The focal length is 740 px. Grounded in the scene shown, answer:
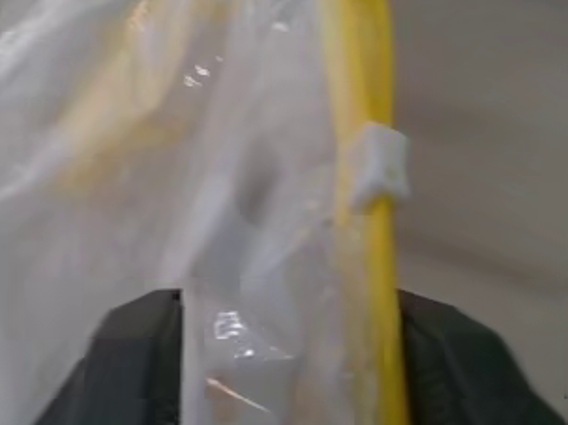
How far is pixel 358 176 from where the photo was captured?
0.092 meters

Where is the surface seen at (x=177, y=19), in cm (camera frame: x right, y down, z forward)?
(-2.7, -4.7, 18.2)

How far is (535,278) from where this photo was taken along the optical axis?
185 mm

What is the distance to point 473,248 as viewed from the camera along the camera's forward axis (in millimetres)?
193

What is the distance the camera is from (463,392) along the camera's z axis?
0.230 ft

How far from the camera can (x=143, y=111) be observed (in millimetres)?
184

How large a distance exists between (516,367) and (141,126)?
0.130 metres

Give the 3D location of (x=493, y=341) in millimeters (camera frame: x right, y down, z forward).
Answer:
(21, 13, 77)

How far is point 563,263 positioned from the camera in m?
0.186

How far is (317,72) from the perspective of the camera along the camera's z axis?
0.112m

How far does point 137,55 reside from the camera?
19.5 centimetres

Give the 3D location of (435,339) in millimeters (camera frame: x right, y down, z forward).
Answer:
(15, 13, 77)

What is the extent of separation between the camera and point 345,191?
3.66 inches

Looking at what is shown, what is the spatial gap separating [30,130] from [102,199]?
4.4 cm
